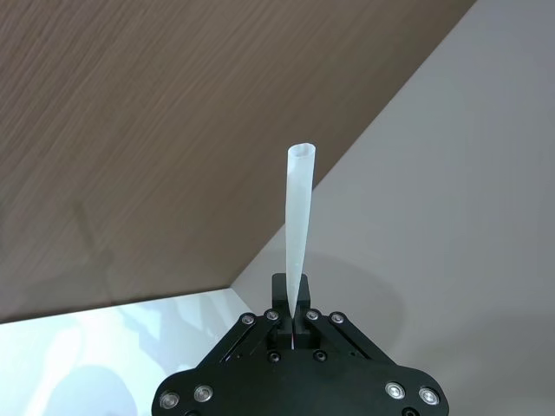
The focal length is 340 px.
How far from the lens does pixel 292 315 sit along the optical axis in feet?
0.528

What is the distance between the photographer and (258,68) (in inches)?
14.48

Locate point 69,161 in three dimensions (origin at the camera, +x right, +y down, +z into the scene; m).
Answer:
(-0.173, -0.040, 0.283)

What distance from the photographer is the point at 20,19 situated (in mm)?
196

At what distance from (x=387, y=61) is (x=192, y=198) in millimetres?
396

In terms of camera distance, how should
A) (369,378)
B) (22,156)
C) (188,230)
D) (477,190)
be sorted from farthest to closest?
1. (477,190)
2. (188,230)
3. (22,156)
4. (369,378)

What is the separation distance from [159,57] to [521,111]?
0.621 m

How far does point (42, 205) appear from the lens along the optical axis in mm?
293

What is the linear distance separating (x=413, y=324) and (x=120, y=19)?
66.3 cm

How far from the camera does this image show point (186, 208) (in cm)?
45.4

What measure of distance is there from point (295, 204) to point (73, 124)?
221 millimetres

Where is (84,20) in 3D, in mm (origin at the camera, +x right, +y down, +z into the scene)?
(-124, -123, 218)

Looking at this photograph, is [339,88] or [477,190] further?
[477,190]

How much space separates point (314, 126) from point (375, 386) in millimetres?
469

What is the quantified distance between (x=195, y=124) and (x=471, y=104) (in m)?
0.538

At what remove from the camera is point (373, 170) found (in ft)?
2.296

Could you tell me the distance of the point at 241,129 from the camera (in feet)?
1.383

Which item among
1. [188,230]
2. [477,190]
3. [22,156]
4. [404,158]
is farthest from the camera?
[404,158]

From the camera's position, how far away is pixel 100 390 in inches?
14.30

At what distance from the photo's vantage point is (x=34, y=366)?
0.336 meters

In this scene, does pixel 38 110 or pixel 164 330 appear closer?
pixel 38 110

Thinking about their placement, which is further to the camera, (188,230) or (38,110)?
(188,230)

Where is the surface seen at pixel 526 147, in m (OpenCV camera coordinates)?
(0.437, -0.108, 0.590)
